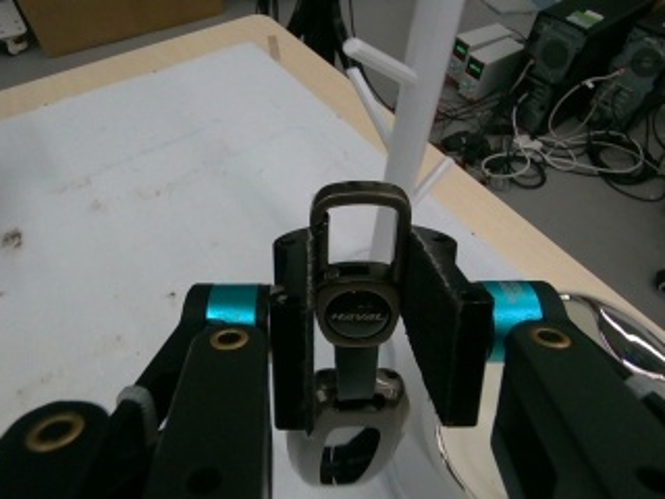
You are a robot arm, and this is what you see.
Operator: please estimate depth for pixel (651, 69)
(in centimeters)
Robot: roughly 134.5 centimeters
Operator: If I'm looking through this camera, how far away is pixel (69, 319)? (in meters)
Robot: roughly 0.334 meters
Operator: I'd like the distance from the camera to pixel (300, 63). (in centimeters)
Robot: roughly 59.1 centimeters
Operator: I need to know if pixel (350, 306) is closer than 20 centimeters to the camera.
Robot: yes
